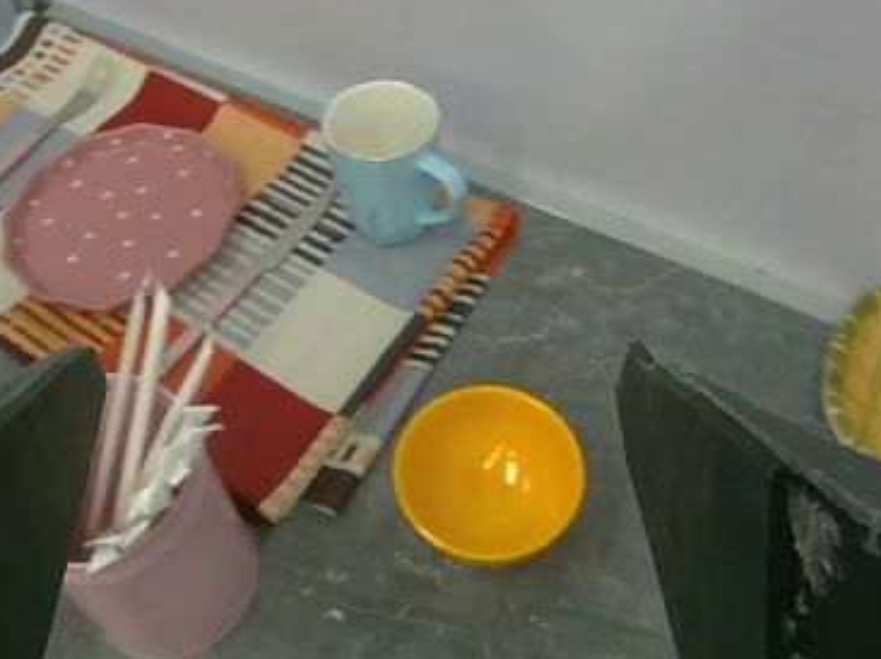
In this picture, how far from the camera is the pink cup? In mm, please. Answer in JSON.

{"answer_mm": 496}

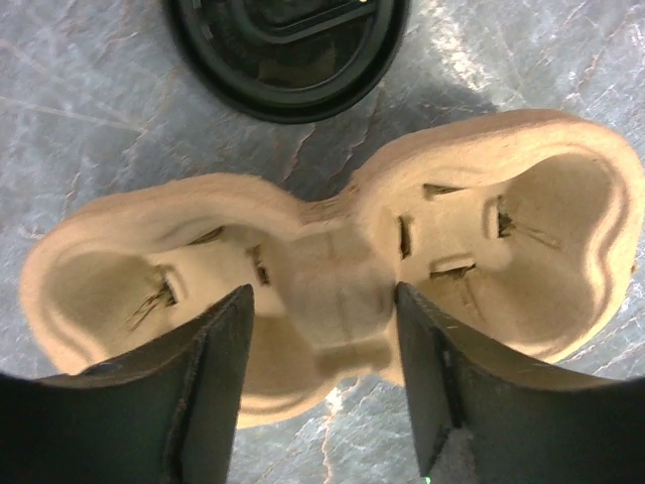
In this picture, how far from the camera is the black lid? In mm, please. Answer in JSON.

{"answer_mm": 140}

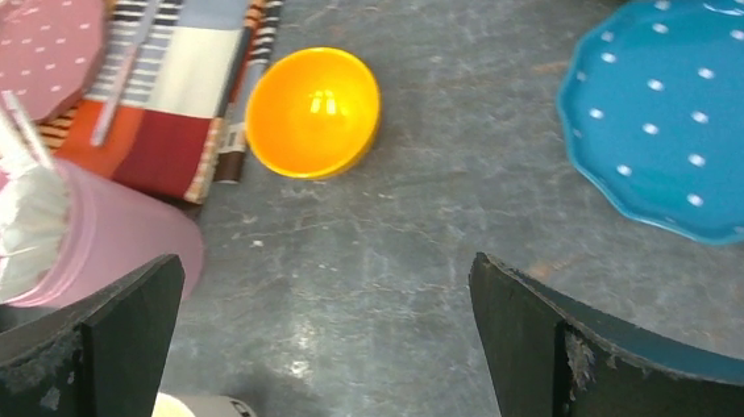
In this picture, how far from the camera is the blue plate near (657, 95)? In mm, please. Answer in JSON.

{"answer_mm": 381}

